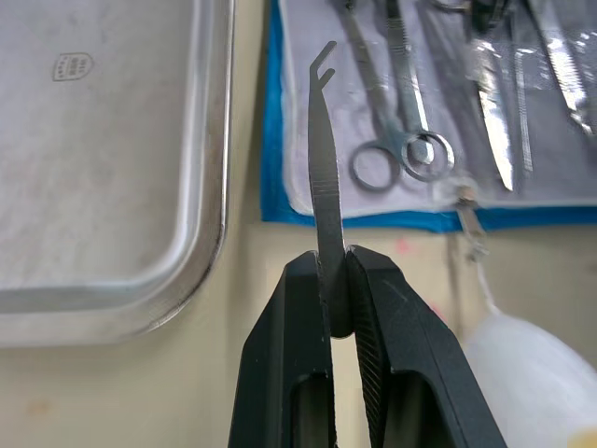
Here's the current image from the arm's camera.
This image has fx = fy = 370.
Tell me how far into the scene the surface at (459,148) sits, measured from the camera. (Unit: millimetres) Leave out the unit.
175
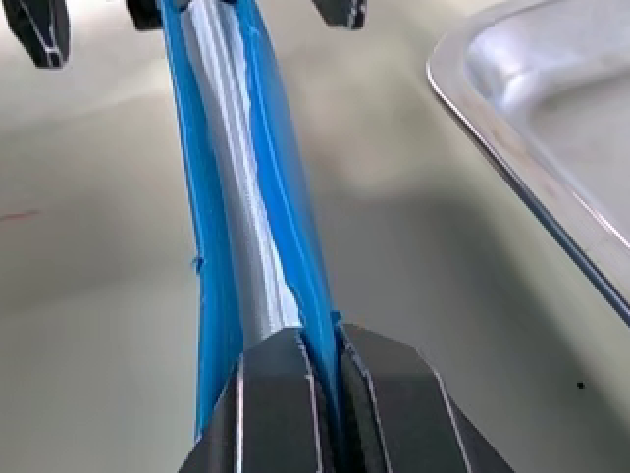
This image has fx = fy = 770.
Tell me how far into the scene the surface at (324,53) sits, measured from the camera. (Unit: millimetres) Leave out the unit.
318
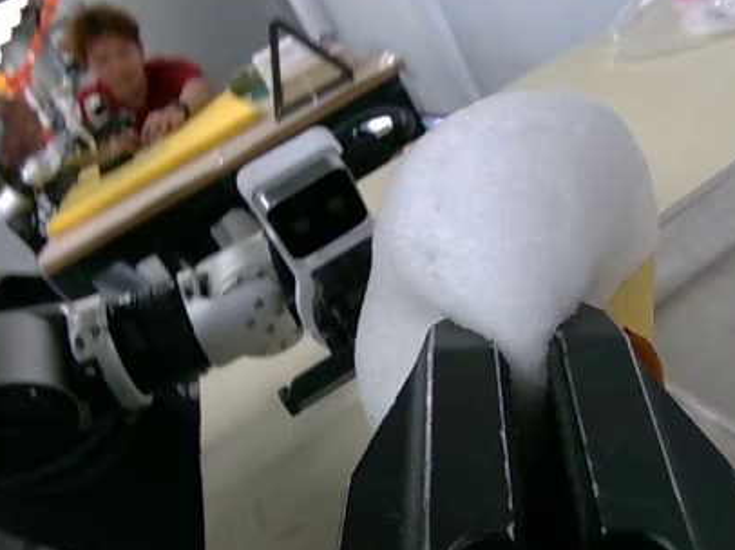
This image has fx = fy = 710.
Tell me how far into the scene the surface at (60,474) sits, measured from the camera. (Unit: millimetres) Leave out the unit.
412
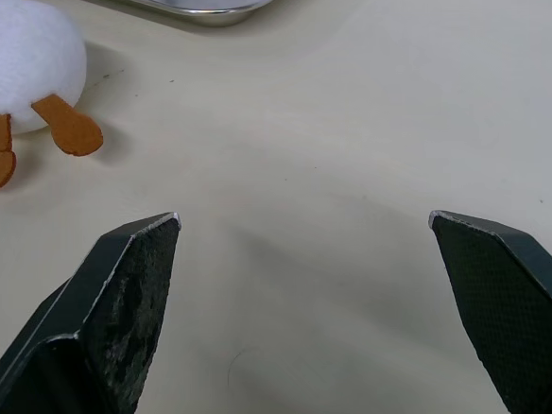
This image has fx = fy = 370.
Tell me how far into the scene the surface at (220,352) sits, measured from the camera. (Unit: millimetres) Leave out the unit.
110
